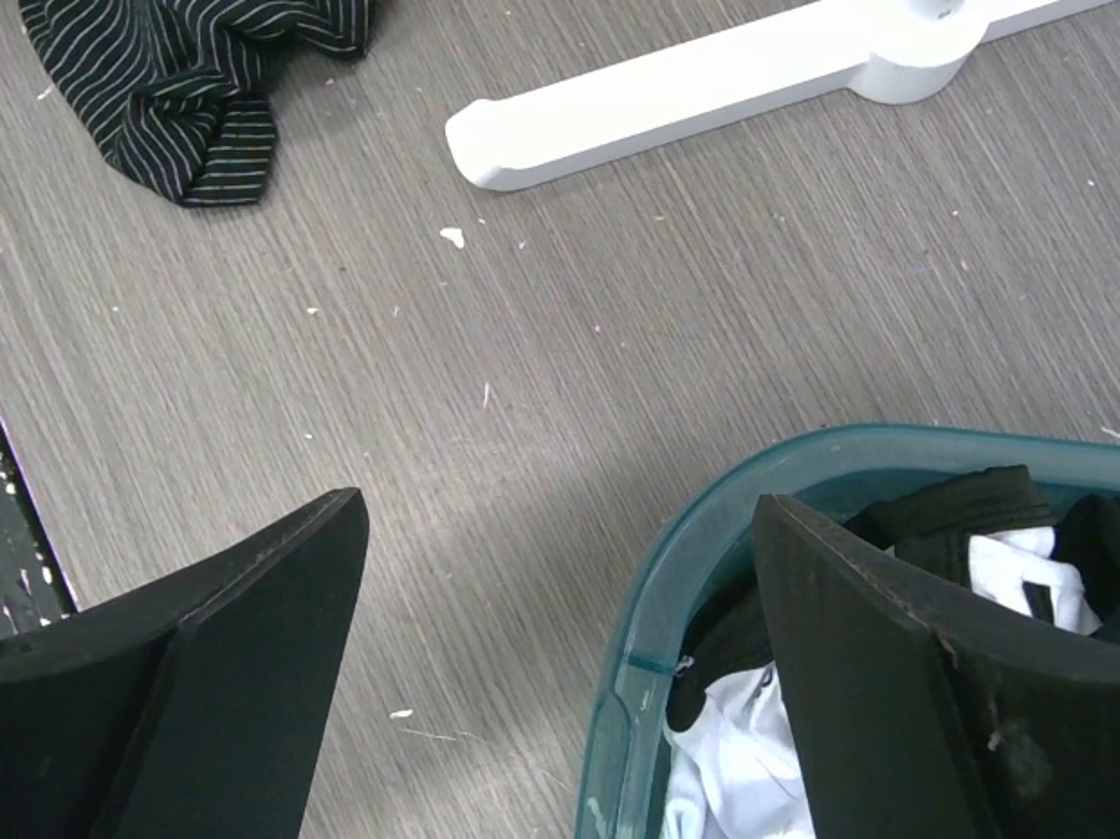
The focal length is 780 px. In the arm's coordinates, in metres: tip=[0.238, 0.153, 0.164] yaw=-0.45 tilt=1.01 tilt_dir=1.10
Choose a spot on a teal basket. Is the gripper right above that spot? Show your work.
Teal basket: at (846, 468)
Going straight down, the gripper lands at: (545, 518)
Error right in the image ≈ 0.085 m
Error up in the image ≈ 0.013 m
Image right, in the arm's axes = (cos(yaw), sin(yaw)) = (cos(-0.45), sin(-0.45)) = (0.900, -0.435)
Image up, in the arm's axes = (-sin(yaw), cos(yaw)) = (0.435, 0.900)
Move = error right × image right + error up × image up = 0.085 × (0.900, -0.435) + 0.013 × (0.435, 0.900) = (0.082, -0.025) m
New position = tip + move = (0.238, 0.153) + (0.082, -0.025) = (0.320, 0.128) m
Length of the move = √(0.082² + (-0.025)²) = 0.086 m
Lined up (within 0.02 m)? 0.086 ≥ 0.02, so no
